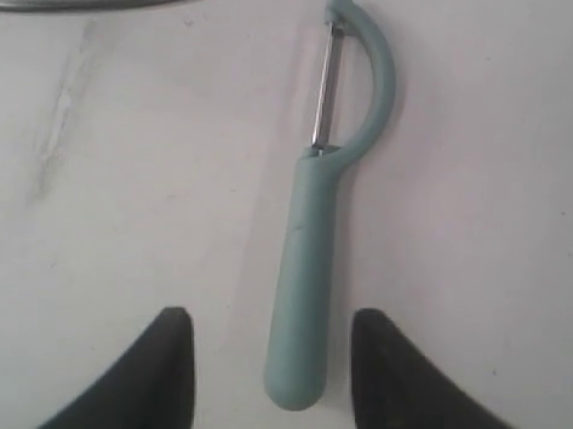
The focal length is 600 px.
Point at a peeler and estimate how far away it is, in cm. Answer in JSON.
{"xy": [296, 365], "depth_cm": 22.7}
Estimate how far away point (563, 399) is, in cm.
24.9
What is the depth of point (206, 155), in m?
0.246
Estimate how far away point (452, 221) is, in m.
0.248
